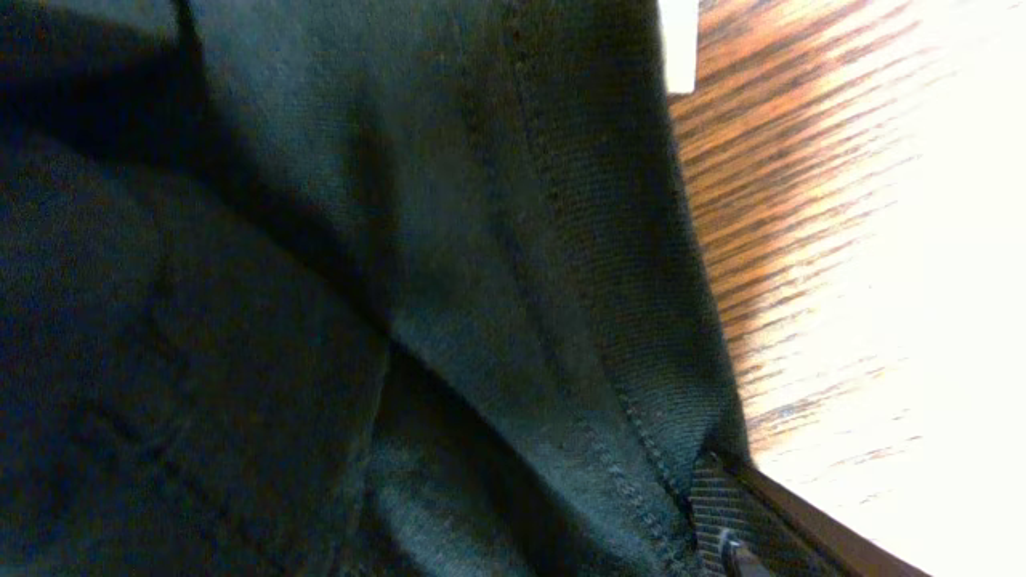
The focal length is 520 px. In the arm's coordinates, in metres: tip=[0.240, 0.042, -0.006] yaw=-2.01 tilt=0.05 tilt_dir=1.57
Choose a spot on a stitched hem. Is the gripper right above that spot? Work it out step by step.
Stitched hem: pixel (565, 242)
Spot straight below the gripper: (507, 464)
Error right in the image ≈ 0.008 m
Error up in the image ≈ 0.044 m
Image right, in the arm's axes = (cos(yaw), sin(yaw)) = (cos(-2.01), sin(-2.01)) = (-0.425, -0.905)
Image up, in the arm's axes = (-sin(yaw), cos(yaw)) = (0.905, -0.425)
Move = error right * image right + error up * image up = 0.008 * (-0.425, -0.905) + 0.044 * (0.905, -0.425) = (0.036, -0.026) m
Goal = tip + move = (0.240, 0.042) + (0.036, -0.026) = (0.276, 0.016) m
Distance to move = sqrt(0.036^2 + (-0.026)^2) = 0.044 m
Lined up (within 0.02 m)? 0.044 >= 0.02, so no
